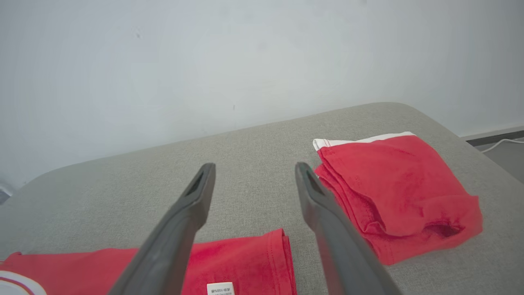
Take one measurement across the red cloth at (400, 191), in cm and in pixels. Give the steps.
Physical size ≈ 13.7 cm
Edges: (365, 143), (443, 248)
Apparent size = √((443 − 365)² + (248 − 143)²) = 131 px
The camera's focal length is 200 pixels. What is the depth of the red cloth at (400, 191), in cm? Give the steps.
Distance from the camera = focal length × physical size / apparent size = 200 × 13.7 / 131 = 20.9 cm
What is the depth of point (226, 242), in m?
0.244
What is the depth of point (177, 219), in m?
0.070
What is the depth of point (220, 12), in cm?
47.2
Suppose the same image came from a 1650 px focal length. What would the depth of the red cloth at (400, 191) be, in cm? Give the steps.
Distance from the camera = focal length × physical size / apparent size = 1650 × 13.7 / 131 = 172.6 cm
